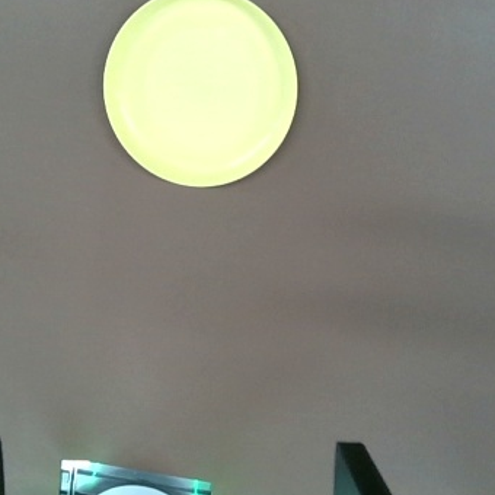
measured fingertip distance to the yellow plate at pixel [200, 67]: 446 millimetres
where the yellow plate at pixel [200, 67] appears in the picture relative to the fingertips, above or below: above
